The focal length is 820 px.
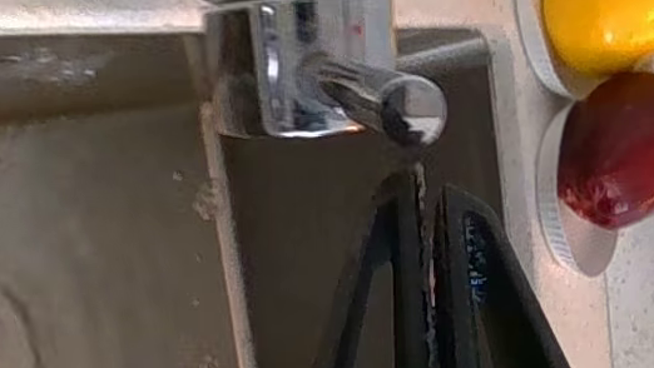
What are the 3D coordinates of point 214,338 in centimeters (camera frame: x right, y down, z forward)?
(-7.6, 10.6, 54.9)

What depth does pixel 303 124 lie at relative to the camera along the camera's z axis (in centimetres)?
20.2

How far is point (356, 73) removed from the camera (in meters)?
0.198

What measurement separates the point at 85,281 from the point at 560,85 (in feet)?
0.974

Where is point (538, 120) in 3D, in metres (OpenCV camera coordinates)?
(0.122, -0.036, 0.468)

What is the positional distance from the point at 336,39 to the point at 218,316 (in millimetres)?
380

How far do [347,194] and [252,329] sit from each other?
0.134m

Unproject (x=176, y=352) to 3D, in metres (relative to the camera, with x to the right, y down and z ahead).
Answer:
(-0.097, 0.109, 0.519)

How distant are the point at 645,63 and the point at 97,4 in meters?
0.357

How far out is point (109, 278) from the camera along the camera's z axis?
0.483 meters

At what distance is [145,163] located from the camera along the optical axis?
51.5 cm

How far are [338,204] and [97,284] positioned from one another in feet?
0.522

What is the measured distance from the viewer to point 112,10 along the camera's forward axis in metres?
0.230

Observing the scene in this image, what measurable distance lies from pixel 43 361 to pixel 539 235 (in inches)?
11.40

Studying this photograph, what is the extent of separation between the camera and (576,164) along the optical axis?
0.458m

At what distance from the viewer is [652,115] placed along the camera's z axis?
45.0 centimetres

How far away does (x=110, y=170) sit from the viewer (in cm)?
49.4

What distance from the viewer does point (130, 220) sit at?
501mm
